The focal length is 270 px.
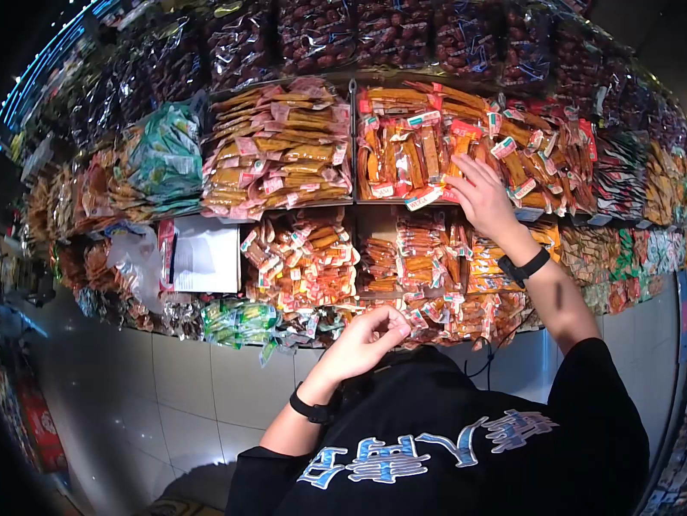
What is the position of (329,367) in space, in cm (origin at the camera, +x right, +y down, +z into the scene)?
(-2.0, 14.5, 33.2)

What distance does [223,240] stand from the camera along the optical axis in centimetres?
62.6

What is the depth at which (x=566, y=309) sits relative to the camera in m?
0.289

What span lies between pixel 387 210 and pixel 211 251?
523 millimetres

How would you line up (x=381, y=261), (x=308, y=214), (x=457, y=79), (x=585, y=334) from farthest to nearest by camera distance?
(x=381, y=261), (x=308, y=214), (x=457, y=79), (x=585, y=334)

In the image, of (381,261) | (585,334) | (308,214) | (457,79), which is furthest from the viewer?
(381,261)

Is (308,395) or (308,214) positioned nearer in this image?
(308,395)

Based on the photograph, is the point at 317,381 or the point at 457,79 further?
the point at 457,79

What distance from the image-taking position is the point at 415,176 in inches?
17.23

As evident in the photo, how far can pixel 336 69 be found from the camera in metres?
0.403

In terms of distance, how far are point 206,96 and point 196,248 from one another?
1.260 ft

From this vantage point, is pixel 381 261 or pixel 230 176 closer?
pixel 230 176

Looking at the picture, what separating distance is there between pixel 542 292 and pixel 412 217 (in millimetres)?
409

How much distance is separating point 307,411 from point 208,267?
0.461 metres

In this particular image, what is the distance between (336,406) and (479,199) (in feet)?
1.261

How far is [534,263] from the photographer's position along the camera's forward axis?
0.337 metres

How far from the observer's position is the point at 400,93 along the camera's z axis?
1.318ft

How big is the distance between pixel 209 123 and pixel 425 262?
62.0 cm

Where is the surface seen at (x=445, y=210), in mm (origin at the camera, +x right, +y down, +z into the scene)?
(264, -125, 642)

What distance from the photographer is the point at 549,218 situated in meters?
0.557

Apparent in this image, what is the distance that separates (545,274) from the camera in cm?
32.4

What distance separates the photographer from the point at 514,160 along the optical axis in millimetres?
399

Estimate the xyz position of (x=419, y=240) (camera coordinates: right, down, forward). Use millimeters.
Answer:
(203, -46, 694)
